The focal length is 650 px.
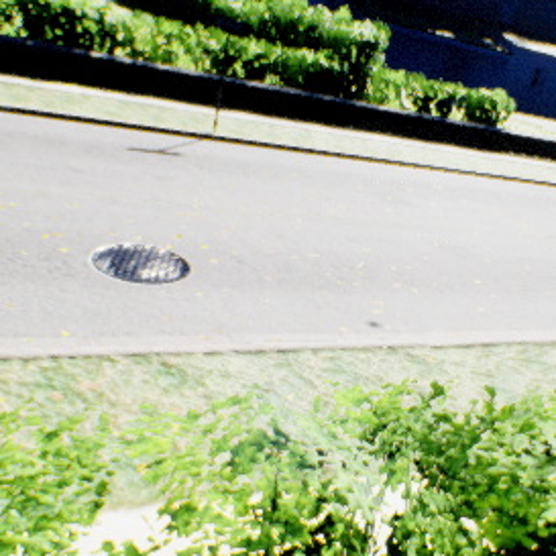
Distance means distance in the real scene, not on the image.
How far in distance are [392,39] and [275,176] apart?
30.3m

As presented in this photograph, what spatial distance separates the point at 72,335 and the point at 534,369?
5.07 meters

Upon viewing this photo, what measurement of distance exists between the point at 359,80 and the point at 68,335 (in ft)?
50.2

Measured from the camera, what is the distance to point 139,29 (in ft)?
59.9

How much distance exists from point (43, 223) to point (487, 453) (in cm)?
723

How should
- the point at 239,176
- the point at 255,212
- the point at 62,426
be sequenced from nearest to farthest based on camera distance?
1. the point at 62,426
2. the point at 255,212
3. the point at 239,176

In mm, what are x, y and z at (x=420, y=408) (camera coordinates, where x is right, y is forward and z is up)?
(738, 3235, -668)

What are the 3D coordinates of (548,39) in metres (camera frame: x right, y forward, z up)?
(18.47, 42.33, 16.19)

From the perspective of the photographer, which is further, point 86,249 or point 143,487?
point 86,249

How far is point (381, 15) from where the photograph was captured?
34.6 metres

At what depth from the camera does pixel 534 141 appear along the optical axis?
71.9ft

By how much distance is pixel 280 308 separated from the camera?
26.1 ft

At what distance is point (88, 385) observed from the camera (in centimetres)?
575

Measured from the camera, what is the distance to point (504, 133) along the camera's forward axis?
70.0 ft

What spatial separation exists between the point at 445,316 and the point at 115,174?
601 centimetres

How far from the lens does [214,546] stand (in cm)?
224

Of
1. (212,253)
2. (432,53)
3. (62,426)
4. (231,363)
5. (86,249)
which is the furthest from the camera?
(432,53)

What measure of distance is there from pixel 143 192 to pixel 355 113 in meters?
10.3

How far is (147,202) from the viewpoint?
10.4 meters

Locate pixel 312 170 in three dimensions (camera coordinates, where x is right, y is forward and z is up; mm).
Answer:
(839, 14344, 2336)

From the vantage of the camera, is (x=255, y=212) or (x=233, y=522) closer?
(x=233, y=522)

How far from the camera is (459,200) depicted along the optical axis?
14576 mm
